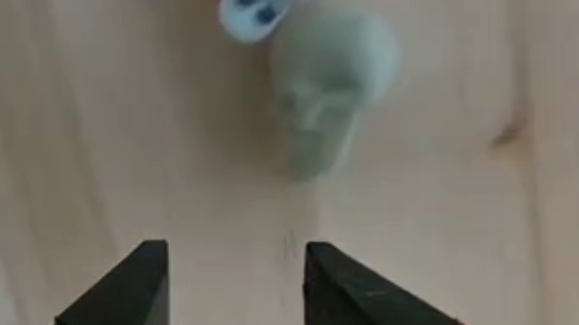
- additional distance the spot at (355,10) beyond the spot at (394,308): 0.035 metres
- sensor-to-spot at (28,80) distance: 0.123 metres
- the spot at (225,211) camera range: 0.133 metres
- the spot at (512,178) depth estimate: 0.138 metres
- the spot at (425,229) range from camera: 0.138 metres
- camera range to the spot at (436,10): 0.130 metres
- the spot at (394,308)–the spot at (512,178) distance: 0.066 metres
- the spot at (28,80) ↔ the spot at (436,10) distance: 0.083 metres
